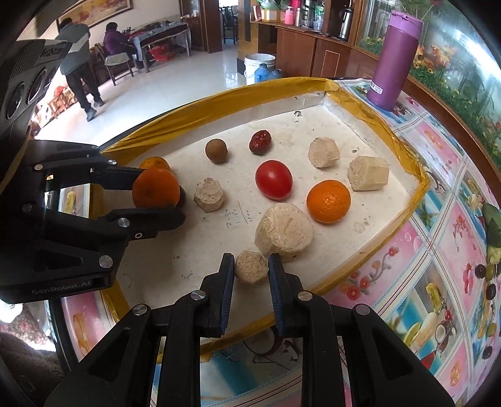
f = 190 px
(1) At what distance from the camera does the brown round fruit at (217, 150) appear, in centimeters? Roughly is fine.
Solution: The brown round fruit at (217, 150) lies at roughly 17 centimeters from the camera.
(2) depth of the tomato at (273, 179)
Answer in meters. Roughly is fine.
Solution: The camera is separated from the tomato at (273, 179) by 0.15 meters.
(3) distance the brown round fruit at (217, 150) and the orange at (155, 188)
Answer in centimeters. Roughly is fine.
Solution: The actual distance between the brown round fruit at (217, 150) and the orange at (155, 188) is close to 7 centimeters.
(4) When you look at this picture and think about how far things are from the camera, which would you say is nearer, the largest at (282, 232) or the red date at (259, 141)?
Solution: Between the largest at (282, 232) and the red date at (259, 141), the lens is nearest to the largest.
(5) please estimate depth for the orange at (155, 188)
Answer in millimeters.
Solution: The orange at (155, 188) has a depth from the camera of 120 millimeters.
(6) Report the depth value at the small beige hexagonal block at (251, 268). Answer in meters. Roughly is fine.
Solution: The small beige hexagonal block at (251, 268) lies at roughly 0.12 meters from the camera.
